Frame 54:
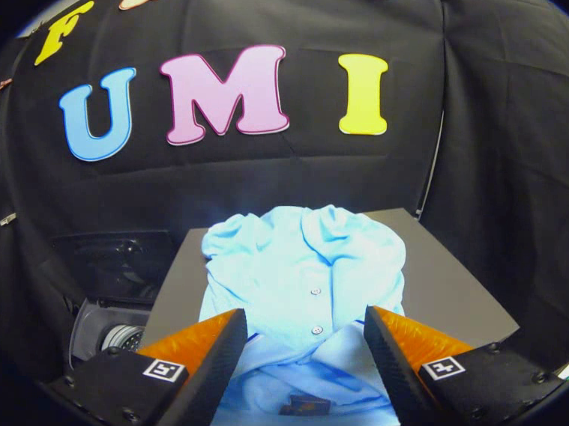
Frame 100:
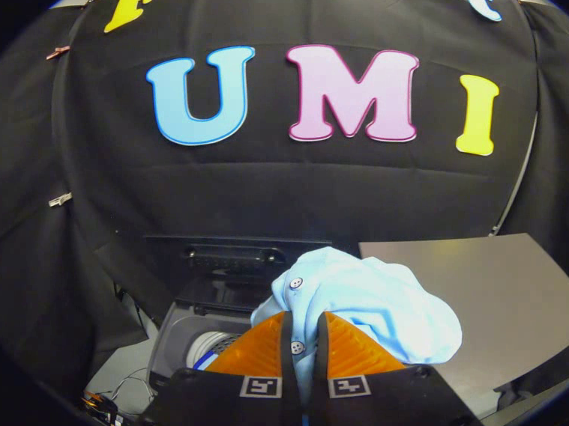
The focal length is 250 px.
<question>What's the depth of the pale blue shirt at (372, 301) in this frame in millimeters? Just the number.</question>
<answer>129</answer>
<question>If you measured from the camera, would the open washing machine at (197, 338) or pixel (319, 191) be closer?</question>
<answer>open washing machine at (197, 338)</answer>
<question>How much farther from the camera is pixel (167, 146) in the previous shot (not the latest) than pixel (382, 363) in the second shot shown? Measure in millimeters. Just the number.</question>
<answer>572</answer>
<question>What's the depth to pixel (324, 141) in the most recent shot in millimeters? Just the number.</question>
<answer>638</answer>
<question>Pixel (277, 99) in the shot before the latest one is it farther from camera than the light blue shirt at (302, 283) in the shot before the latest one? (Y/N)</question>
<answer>Y</answer>
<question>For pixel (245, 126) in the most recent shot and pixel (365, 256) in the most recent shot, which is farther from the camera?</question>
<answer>pixel (245, 126) in the most recent shot</answer>
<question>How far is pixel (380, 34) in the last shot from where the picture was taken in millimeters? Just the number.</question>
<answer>448</answer>
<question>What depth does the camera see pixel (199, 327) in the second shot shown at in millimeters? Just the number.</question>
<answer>506</answer>
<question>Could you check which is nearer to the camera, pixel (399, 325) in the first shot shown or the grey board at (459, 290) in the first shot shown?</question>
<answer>pixel (399, 325) in the first shot shown</answer>
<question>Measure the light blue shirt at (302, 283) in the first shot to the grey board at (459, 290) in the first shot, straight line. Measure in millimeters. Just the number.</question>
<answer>188</answer>
